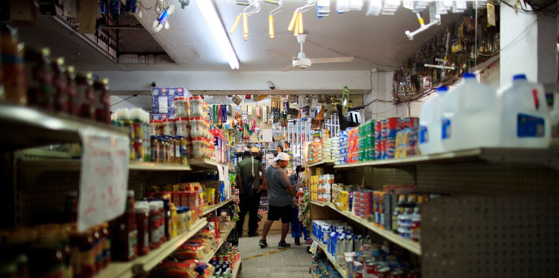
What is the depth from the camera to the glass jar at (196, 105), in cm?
340.4
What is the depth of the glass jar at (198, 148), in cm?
333.8
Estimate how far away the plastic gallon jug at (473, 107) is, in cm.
173.8
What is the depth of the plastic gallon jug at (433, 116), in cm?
207.2
